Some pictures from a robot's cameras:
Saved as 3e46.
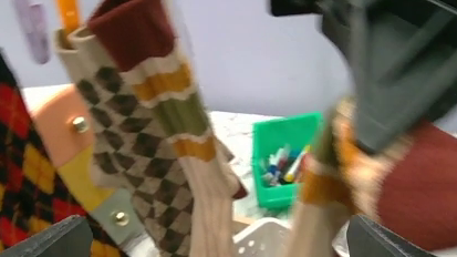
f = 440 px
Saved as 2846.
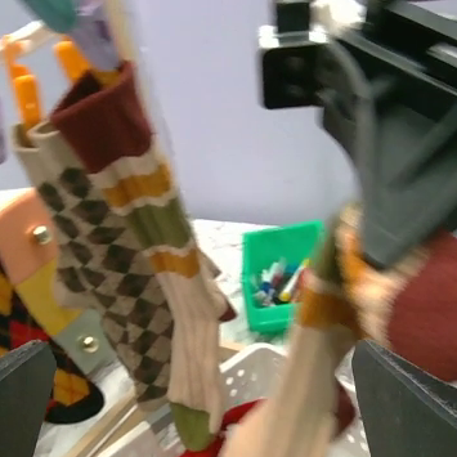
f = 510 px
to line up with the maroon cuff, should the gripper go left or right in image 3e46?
left
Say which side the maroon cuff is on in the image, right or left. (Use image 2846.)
left
